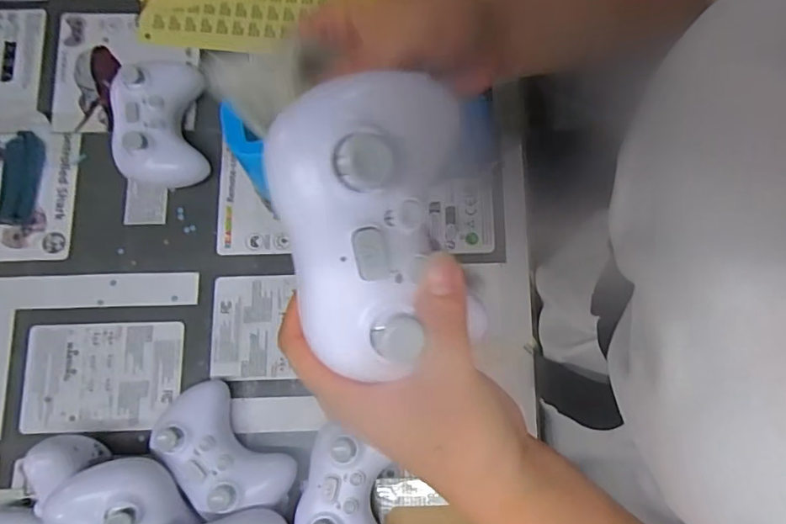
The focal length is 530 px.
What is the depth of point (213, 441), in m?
0.384
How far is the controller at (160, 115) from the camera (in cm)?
45.8
